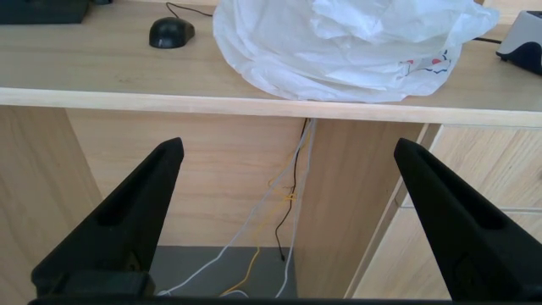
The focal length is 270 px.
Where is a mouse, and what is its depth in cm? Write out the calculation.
Pixel: (172, 31)
Opposite edges: (149, 33), (194, 33)
Size in the image = 194 − 149 = 45 px
Actual size ≈ 6.5 cm
Distance = focal length × actual size / size in the image = 270 × 6.5 / 45 = 39.0 cm
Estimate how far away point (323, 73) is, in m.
0.250
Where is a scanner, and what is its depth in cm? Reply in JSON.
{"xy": [523, 47], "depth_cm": 34.7}
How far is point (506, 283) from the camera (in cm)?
6.6
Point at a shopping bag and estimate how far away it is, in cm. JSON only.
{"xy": [347, 42], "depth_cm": 21.9}
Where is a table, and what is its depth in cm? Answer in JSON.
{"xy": [85, 63], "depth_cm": 32.1}
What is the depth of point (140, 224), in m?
0.085
